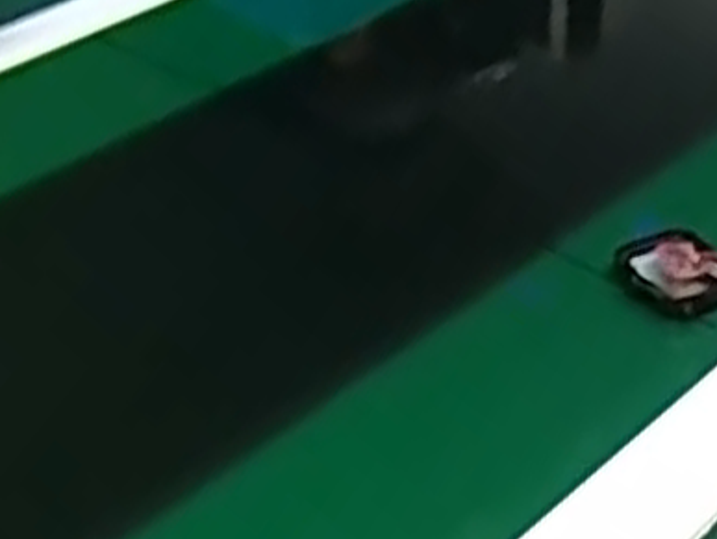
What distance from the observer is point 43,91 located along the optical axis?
0.767 m

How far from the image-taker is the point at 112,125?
789 millimetres

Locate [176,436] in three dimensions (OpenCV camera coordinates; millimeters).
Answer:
(-191, 175, 1503)

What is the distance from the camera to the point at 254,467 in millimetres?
453

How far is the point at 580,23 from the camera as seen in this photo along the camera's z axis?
260.2 centimetres

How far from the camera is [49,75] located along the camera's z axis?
29.94 inches

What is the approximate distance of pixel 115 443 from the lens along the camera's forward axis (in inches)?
58.62

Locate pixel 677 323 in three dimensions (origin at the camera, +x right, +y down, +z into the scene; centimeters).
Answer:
(12.1, 2.0, 54.1)

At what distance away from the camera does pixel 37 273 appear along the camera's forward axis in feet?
4.699

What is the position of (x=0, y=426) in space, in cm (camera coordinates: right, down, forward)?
(-36.8, 16.2, 147.2)

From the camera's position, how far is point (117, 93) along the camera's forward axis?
2.560ft

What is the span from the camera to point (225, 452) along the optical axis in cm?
151.9
